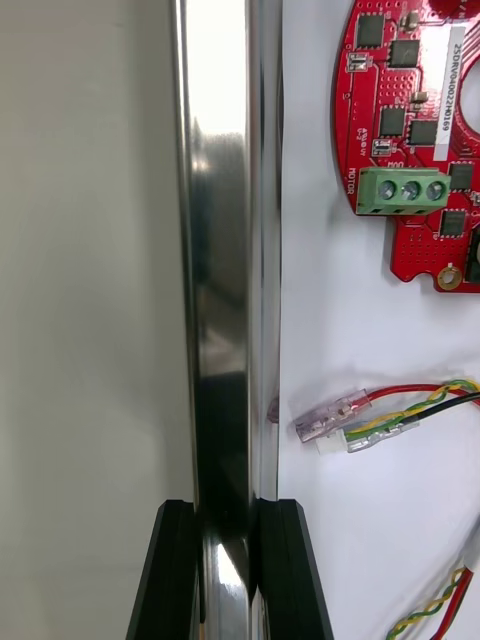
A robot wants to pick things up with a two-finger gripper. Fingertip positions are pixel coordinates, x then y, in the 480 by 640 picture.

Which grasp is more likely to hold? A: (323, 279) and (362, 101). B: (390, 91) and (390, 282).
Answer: B

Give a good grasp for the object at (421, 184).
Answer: [[388, 258], [402, 119]]

